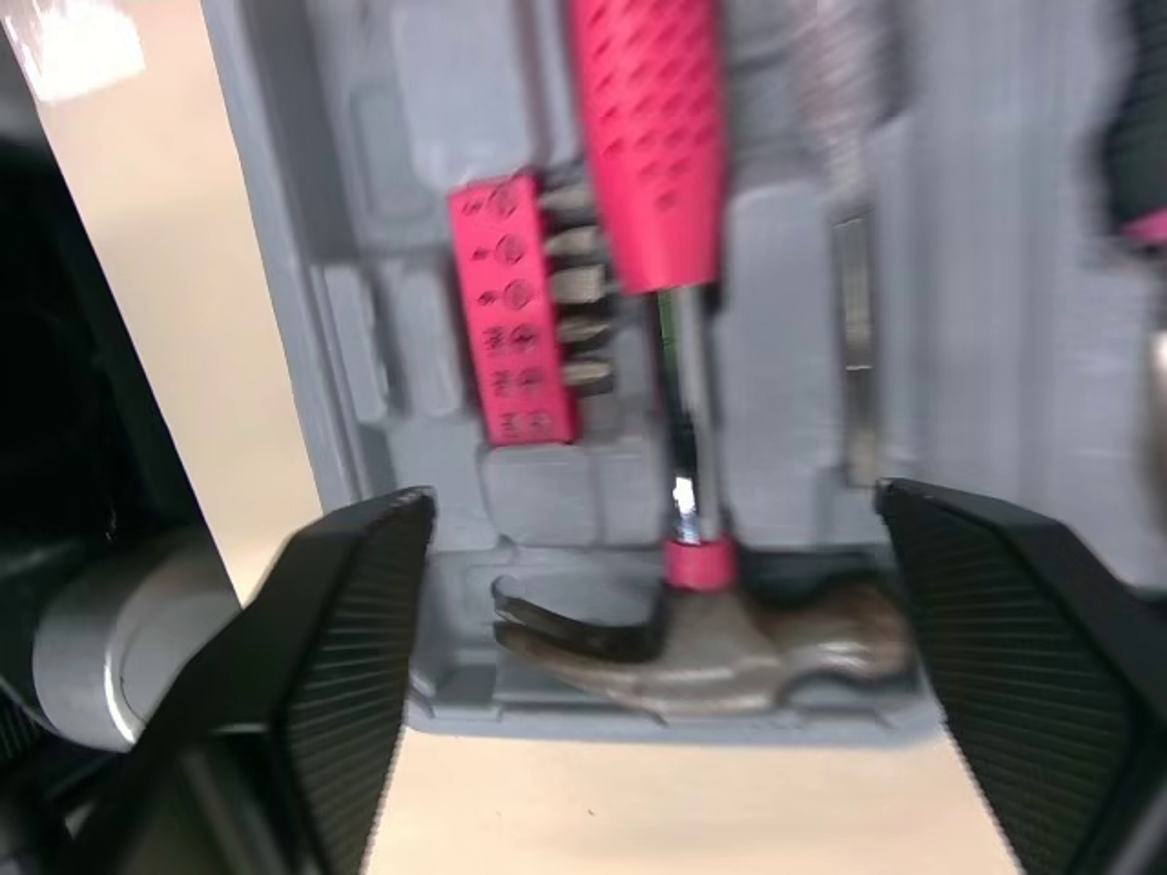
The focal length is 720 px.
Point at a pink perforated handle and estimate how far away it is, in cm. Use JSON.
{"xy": [646, 53], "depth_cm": 11.2}
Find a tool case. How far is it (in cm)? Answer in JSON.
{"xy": [371, 108], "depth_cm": 13.7}
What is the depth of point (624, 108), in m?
0.115
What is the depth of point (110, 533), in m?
0.274
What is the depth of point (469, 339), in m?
0.138
